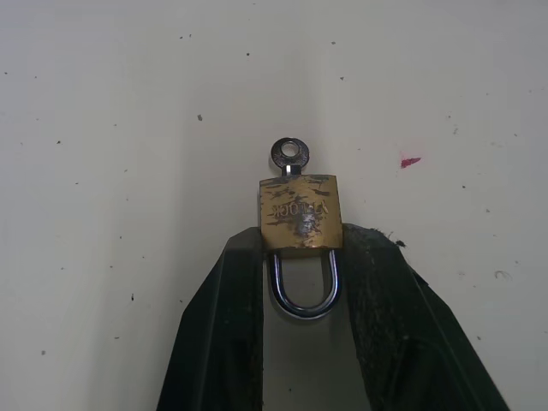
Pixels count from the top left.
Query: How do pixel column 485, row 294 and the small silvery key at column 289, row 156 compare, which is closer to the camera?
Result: pixel column 485, row 294
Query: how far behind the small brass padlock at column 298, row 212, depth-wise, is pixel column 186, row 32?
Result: 0.042 m
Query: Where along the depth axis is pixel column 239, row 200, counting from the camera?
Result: 0.109 m
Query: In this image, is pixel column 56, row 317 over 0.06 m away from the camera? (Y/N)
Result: Y
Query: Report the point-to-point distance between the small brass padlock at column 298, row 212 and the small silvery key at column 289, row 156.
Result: 0.030 m
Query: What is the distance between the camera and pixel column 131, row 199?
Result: 0.110 m
